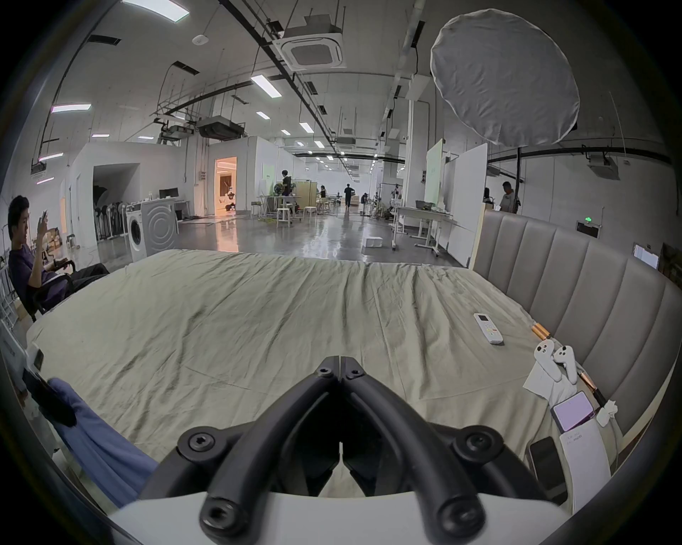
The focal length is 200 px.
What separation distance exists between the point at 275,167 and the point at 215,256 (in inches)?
297.68

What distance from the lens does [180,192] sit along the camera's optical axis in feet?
17.79

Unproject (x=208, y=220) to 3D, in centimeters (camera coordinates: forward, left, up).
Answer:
(553.5, 433.3, 171.2)

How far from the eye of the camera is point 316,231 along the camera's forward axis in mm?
4421

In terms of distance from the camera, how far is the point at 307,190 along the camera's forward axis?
669.9 centimetres

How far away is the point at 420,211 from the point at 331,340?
3153 millimetres

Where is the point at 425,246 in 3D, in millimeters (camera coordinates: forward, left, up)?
(3662, -1613, 504)

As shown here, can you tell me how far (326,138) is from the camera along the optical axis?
6680 mm

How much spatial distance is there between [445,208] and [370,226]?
2289 mm

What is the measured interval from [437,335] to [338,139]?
8273 millimetres

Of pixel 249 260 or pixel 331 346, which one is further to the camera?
pixel 249 260

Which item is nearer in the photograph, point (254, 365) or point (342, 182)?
point (254, 365)

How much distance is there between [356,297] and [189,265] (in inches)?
31.21

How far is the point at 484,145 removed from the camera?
1.80 metres

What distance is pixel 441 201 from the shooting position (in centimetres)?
331.6

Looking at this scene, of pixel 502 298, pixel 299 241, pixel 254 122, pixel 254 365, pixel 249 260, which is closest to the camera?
pixel 254 365

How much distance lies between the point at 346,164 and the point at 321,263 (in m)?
7.01

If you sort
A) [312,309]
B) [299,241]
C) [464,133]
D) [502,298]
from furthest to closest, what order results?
[464,133] → [299,241] → [502,298] → [312,309]

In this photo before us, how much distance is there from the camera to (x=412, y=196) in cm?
527.1

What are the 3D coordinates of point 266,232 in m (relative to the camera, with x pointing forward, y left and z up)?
(4.191, 1.646, 0.896)

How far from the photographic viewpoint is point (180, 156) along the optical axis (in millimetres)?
4976

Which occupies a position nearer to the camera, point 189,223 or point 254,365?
point 254,365

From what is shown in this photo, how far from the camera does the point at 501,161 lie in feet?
20.00
